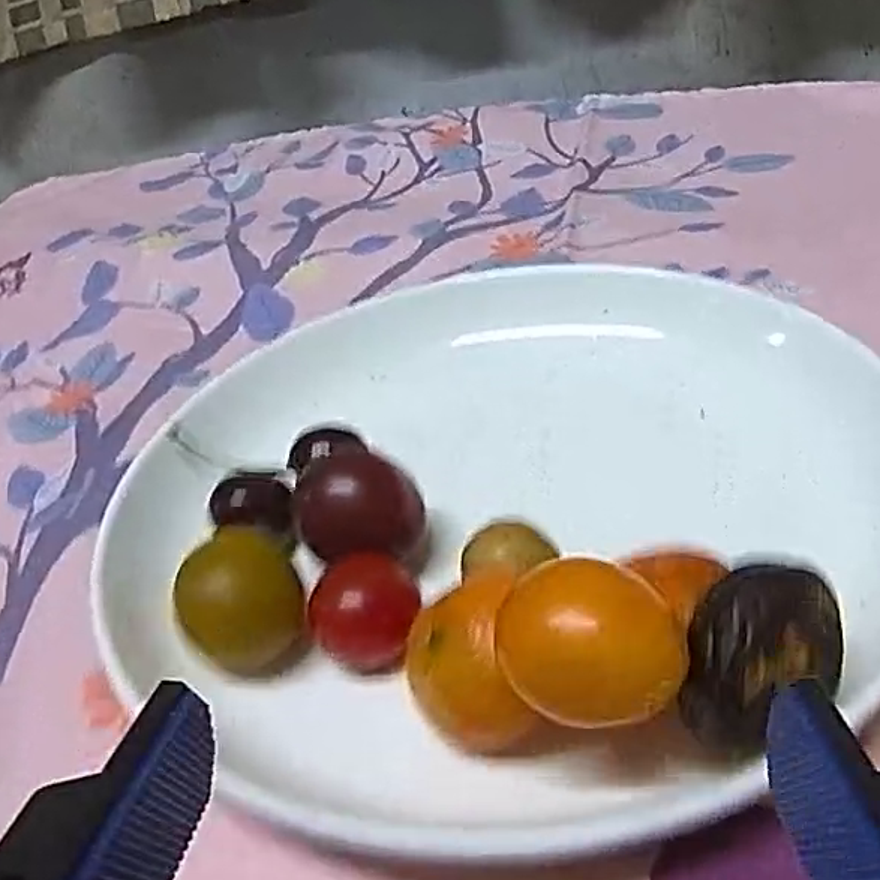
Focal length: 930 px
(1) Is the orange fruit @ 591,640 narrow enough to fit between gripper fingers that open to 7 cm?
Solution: Yes.
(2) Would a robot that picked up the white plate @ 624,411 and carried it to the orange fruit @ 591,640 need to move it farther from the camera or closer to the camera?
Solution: Closer.
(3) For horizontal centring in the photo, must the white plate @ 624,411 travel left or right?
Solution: Left.
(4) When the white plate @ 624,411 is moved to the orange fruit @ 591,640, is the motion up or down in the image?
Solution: Down.
